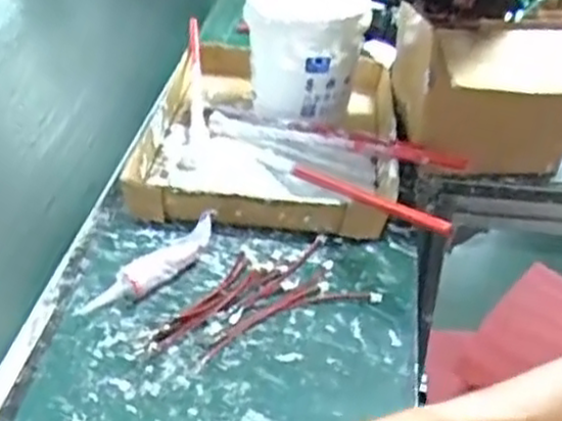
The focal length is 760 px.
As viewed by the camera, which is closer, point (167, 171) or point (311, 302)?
point (311, 302)

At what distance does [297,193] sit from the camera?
71.3 cm

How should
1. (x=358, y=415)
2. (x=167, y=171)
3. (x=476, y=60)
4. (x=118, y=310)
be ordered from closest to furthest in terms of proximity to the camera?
(x=358, y=415)
(x=118, y=310)
(x=476, y=60)
(x=167, y=171)

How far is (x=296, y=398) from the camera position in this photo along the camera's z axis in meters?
0.500

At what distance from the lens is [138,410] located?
48.3 cm

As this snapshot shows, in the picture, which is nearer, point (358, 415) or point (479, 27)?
point (358, 415)

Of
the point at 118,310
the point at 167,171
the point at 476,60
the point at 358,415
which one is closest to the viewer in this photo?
the point at 358,415

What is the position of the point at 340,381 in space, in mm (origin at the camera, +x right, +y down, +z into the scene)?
(41, 118, 515)

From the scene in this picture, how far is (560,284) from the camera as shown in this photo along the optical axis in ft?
4.009

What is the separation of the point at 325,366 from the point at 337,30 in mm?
364

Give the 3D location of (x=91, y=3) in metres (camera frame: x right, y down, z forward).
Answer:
(-0.317, -0.343, 1.292)

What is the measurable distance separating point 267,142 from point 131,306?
271mm

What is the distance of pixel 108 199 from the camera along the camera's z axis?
2.315 feet

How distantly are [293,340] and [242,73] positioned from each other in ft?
1.490

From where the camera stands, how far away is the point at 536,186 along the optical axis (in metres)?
0.723

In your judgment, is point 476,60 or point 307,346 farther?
point 476,60

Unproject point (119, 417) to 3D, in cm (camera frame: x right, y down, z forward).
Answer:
(-10.5, 13.4, 47.7)

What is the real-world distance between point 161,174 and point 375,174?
0.671 feet

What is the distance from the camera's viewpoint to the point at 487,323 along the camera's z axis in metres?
1.184

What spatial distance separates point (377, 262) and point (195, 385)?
0.197m

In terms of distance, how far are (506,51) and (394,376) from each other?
282 millimetres

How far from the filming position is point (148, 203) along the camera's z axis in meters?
0.657

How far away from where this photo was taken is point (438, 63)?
0.663 metres
